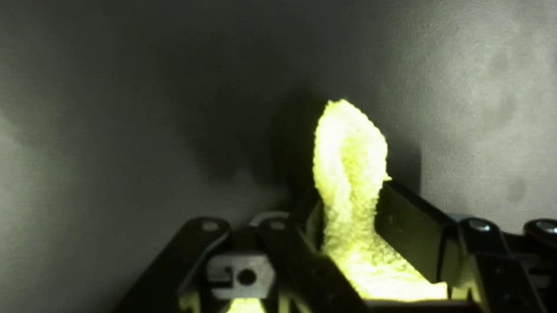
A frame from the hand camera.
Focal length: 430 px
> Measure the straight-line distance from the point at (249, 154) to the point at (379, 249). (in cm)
Just about 5.9cm.
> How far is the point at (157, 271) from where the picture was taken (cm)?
The camera is 10.3cm from the point at (157, 271).
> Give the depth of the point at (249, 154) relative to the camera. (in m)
Maybe 0.167m.
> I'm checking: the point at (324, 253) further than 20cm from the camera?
Nope.
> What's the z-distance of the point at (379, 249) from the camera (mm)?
Its depth is about 155mm.
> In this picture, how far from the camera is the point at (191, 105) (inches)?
Its depth is about 6.3in.
